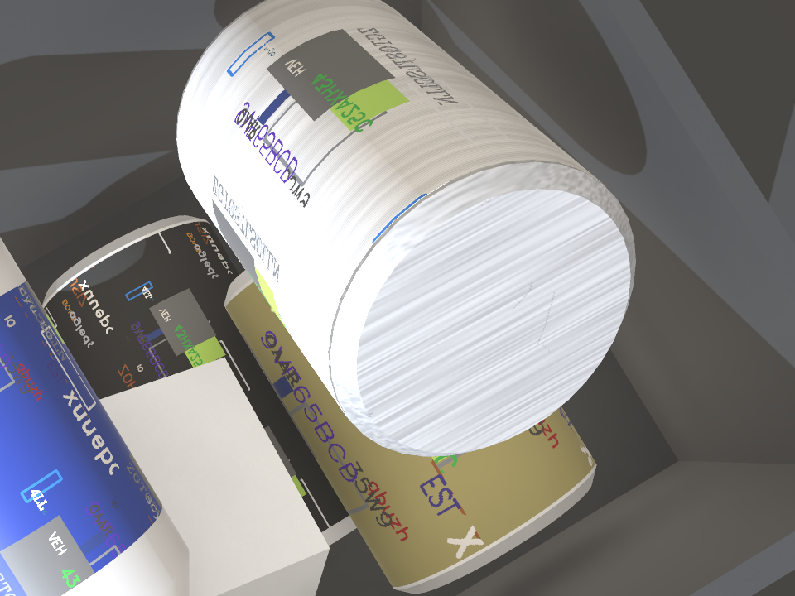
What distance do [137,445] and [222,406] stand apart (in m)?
0.027

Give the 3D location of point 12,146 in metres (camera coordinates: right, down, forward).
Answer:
(-0.110, -0.044, 0.381)

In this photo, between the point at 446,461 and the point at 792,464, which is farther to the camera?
the point at 446,461

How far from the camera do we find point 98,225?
502 mm

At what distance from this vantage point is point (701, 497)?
0.383 m

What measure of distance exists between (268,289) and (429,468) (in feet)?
0.333

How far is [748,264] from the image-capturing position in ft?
0.967

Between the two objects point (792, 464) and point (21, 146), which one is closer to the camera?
point (792, 464)

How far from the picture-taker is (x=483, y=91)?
0.987ft

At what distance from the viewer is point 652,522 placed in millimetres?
390

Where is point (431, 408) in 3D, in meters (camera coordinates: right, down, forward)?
(0.007, 0.024, 0.285)

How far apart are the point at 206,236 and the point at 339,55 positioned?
160 millimetres

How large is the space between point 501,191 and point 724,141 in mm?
55

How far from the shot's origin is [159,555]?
1.006 feet

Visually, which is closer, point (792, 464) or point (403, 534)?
point (792, 464)

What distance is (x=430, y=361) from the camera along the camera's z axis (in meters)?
0.278

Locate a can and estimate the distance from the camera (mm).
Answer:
(404, 223), 259 mm

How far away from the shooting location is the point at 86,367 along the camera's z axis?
44.1 centimetres
